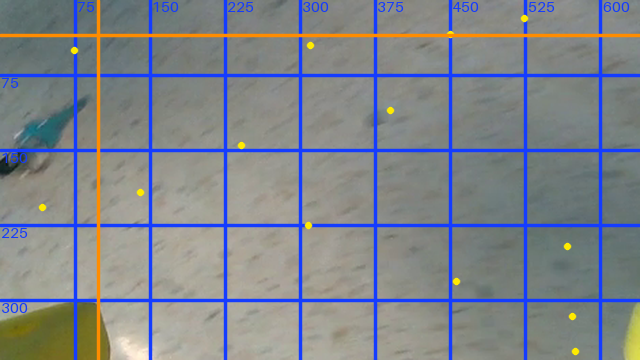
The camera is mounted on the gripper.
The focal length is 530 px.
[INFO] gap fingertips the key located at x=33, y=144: 8 in
